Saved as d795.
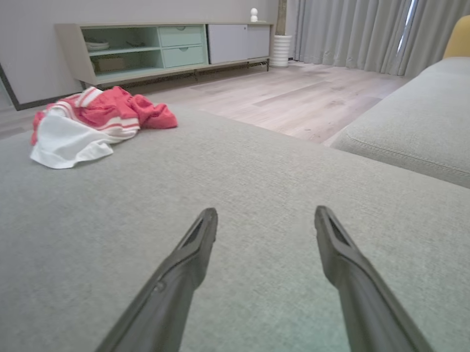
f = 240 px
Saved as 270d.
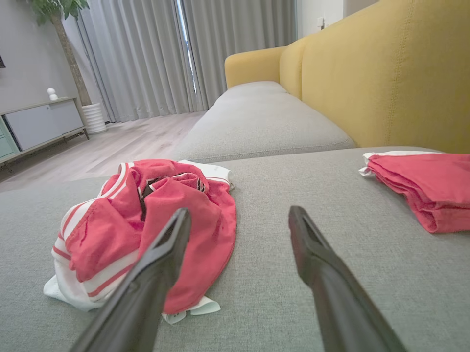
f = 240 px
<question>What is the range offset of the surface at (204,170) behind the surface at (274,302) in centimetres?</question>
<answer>17.2 cm</answer>
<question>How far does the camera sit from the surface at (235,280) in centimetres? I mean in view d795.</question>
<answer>15.6 cm</answer>
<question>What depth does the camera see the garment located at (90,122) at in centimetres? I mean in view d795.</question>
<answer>35.8 cm</answer>
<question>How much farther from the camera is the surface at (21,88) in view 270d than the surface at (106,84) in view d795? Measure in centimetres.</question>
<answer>57.0 cm</answer>
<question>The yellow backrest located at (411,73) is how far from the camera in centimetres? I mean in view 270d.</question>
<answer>53.3 cm</answer>
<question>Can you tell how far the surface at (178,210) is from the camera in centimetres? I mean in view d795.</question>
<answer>22.1 cm</answer>
